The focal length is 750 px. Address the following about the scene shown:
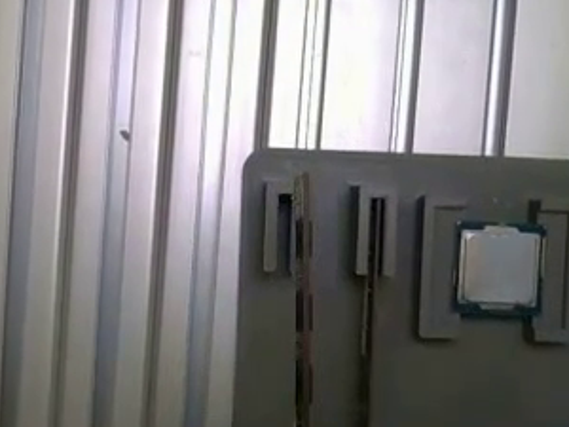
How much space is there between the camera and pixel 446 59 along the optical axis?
321mm

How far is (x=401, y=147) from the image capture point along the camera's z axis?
0.320 meters

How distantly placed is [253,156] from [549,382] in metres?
0.156

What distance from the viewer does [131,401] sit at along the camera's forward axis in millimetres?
313

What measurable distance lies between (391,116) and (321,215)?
0.170 ft

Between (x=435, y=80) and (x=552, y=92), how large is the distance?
0.165ft

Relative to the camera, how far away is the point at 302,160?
31.1 cm

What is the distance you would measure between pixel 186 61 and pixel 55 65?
0.055 metres

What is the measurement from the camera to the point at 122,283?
1.027 feet

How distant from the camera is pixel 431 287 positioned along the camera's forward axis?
0.992ft

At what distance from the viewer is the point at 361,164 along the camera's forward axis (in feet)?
1.025

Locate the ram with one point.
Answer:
[298,333]

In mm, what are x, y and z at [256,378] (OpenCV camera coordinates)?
(-12, 69, 311)

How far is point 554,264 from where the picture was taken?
30.7 cm

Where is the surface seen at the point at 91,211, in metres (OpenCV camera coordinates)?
(-0.081, -0.001, 0.313)
